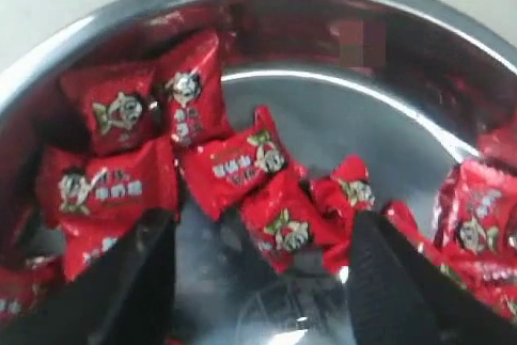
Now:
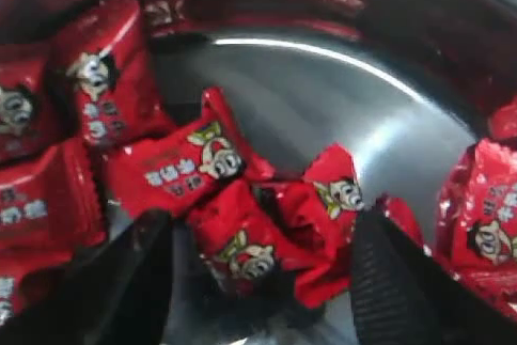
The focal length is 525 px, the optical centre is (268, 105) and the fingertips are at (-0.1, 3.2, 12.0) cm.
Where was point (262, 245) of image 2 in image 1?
[301, 222]
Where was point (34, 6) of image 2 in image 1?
[145, 38]
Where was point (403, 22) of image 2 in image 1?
[406, 62]
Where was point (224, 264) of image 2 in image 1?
[272, 236]
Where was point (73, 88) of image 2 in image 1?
[168, 98]
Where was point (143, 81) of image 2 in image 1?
[217, 96]
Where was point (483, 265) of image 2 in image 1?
[466, 255]
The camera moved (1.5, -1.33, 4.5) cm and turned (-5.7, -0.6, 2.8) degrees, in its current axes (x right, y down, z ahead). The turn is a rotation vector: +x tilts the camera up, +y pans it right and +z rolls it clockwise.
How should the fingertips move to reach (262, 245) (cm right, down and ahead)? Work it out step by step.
Same point in image 1: (301, 222)
Lens distortion: small
With the camera's turn undone = (301, 222) rotated by (5.7, 0.6, -2.8) degrees = (310, 166)
Disparity in y = 166 - 245 = -79 px
Pixels from centre = 166 - 105 = 61 px
Depth = (focal length · move down - pixels from centre · move ahead) / disparity = (525 · (-1.33) - 61 · 4.5) / (-79) = (-698.25 - 274.5) / (-79) = -972.75 / (-79) = 12.3 cm
Right of the camera = (x - centre x) · depth / focal length = (262 - 268) · 12.3 / 525 = -0.1 cm
Down from the camera = (y - centre y) · depth / focal length = (245 - 105) · 12.3 / 525 = 3.3 cm
Offset = (right, down, depth) - fingertips = (-0.1, 3.3, 12.3) - (-0.1, 3.2, 12.0) = (0.0, 0.1, 0.3) cm
Would closing now pinch that exact spot? yes
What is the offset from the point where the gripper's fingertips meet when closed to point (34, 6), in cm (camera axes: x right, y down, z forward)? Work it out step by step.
Same point in image 1: (145, 38)
Lens distortion: small
With the camera's turn undone = (145, 38) rotated by (5.7, 0.6, -2.8) degrees = (144, -10)
Disparity in x = 144 - 34 = 110 px
Pixels from centre = 144 - 268 = -124 px
Depth = (focal length · move right - pixels from centre · move ahead) / disparity = (525 · 1.5 - (-124) · 4.5) / 110 = (787.5 - (-558)) / 110 = 1345.5 / 110 = 12.2 cm
Right of the camera = (x - centre x) · depth / focal length = (34 - 268) · 12.2 / 525 = -5.4 cm
Down from the camera = (y - centre y) · depth / focal length = (6 - 105) · 12.2 / 525 = -2.3 cm
Offset = (right, down, depth) - fingertips = (-5.4, -2.3, 12.2) - (-0.1, 3.2, 12.0) = (-5.3, -5.5, 0.2) cm
Would closing now pinch that exact spot? no
